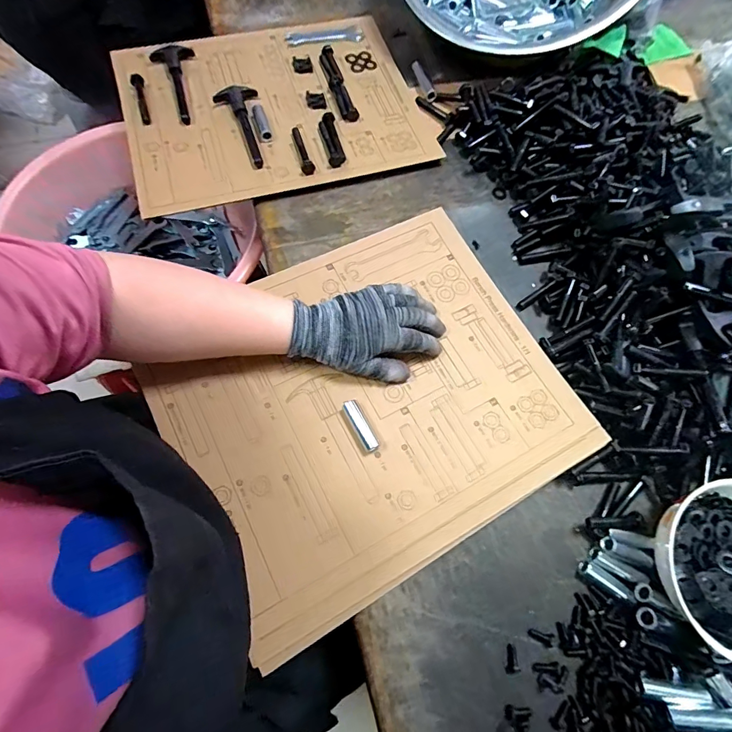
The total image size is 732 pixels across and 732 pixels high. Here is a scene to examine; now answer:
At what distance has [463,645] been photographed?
0.353 metres

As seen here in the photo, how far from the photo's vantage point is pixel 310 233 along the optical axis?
492 mm

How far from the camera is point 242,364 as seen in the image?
1.338 ft

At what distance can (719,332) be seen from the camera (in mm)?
412

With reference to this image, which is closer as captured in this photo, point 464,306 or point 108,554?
point 108,554

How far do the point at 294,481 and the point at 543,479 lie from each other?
0.765ft

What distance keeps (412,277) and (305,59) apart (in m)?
0.386

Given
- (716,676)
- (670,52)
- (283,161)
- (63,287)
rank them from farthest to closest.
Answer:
(670,52)
(283,161)
(716,676)
(63,287)

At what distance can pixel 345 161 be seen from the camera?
0.521m

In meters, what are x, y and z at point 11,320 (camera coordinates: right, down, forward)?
(-0.207, -0.027, 0.239)

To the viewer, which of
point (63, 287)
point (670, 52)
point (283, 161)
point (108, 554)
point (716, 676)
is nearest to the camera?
point (108, 554)

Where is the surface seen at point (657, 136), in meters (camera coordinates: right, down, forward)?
(0.370, -0.291, 0.520)

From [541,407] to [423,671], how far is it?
0.260 meters

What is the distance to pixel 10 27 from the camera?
2.524 ft

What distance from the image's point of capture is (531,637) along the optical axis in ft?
1.185

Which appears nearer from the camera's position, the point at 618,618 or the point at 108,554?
the point at 108,554

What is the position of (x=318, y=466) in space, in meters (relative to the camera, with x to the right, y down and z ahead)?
(-0.044, 0.092, 0.379)

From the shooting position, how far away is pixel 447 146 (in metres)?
0.559

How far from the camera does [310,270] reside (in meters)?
0.449

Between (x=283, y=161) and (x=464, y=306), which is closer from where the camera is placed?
(x=464, y=306)

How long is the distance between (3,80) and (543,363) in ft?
6.612

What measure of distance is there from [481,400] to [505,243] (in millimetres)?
218

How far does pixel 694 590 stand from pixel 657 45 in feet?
2.718
